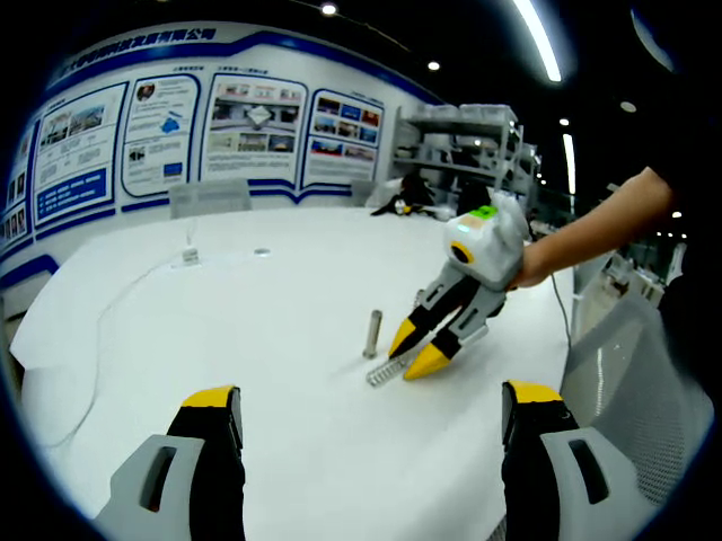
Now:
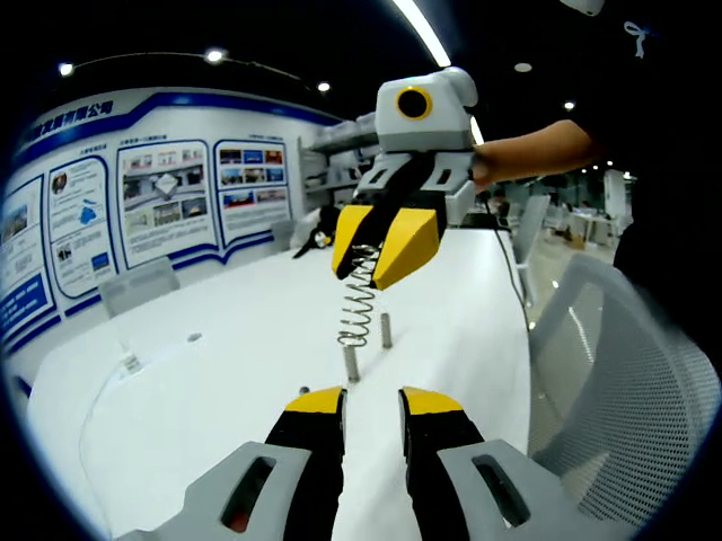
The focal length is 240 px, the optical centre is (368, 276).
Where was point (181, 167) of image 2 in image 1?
[276, 103]
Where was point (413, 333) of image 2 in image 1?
hidden
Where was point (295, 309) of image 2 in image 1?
[367, 255]
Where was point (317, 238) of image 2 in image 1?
[397, 204]
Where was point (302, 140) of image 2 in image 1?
[402, 110]
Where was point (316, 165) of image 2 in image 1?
[410, 137]
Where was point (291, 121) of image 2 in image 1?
[394, 89]
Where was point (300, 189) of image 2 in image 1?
[389, 156]
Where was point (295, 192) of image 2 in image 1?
[383, 156]
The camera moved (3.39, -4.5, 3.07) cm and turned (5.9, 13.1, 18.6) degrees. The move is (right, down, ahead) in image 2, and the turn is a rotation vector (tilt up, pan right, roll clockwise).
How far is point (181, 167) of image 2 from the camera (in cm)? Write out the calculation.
Same point in image 1: (276, 103)
Lens distortion: too large to triangulate
Estimated depth ≈ 149.1 cm
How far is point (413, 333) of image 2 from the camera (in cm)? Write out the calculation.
Same point in image 1: hidden, so can't triangulate
Estimated depth ≈ 40.3 cm
